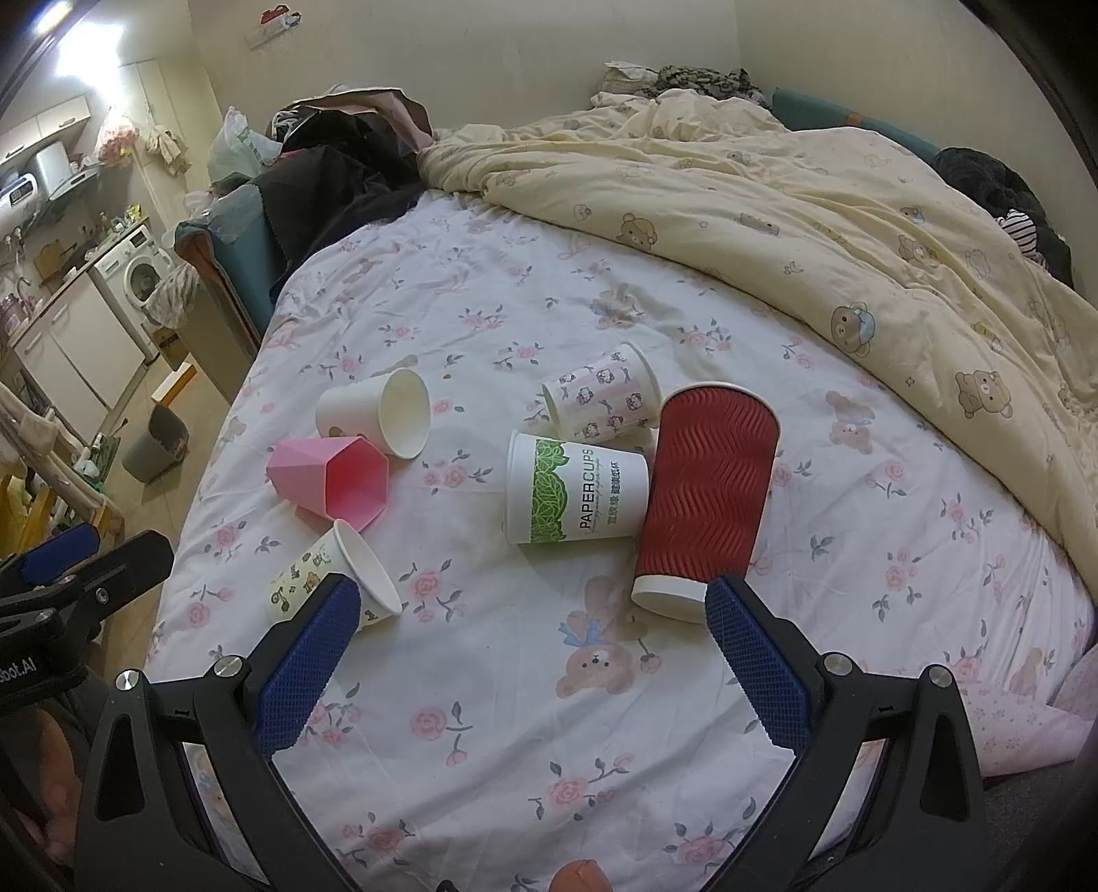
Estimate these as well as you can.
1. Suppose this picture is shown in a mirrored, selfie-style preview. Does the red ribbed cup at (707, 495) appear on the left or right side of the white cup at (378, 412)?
Left
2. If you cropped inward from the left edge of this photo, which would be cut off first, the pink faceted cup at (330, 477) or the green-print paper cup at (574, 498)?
The pink faceted cup
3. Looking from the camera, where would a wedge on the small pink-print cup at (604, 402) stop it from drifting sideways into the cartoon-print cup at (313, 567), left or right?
Left
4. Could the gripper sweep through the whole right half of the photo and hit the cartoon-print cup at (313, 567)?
No
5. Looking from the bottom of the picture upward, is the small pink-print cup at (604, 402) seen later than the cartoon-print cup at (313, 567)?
Yes
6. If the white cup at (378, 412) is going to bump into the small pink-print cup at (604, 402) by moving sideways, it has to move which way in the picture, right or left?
Right
